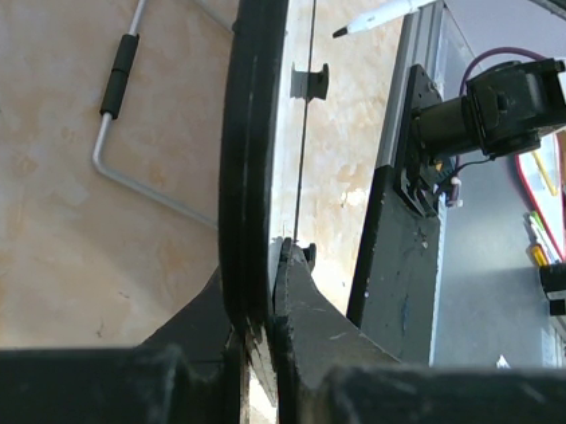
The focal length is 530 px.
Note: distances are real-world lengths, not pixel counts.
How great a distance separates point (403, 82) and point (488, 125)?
4.76 inches

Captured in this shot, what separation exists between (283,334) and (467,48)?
2.780 feet

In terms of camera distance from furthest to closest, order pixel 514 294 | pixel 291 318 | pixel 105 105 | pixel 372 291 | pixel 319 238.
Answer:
1. pixel 514 294
2. pixel 372 291
3. pixel 319 238
4. pixel 105 105
5. pixel 291 318

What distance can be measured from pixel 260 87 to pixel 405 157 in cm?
49.8

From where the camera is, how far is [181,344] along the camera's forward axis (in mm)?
80

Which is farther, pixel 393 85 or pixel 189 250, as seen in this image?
pixel 393 85

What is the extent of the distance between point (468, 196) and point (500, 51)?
10.77 inches

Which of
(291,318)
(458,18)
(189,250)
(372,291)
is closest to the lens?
(291,318)

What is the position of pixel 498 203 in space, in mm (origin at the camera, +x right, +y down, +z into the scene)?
(316, -13, 783)

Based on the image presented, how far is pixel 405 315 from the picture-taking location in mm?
497

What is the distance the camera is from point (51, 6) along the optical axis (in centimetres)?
26.8

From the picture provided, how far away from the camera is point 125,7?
0.307 metres

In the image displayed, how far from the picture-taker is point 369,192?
1.638 ft

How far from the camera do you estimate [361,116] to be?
51.6cm

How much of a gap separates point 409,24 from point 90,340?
575 mm

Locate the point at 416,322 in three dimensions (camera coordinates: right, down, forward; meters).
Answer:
(0.127, 0.105, 0.511)

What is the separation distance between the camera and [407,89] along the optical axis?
59.9 centimetres

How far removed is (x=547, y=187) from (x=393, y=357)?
42.43 inches

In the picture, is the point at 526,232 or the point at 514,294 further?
the point at 526,232

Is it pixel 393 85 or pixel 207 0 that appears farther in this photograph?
pixel 393 85

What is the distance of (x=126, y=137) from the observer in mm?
290

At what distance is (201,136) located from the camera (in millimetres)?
337

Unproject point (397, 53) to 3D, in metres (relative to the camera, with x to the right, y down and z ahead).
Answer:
(0.139, -0.193, 0.634)
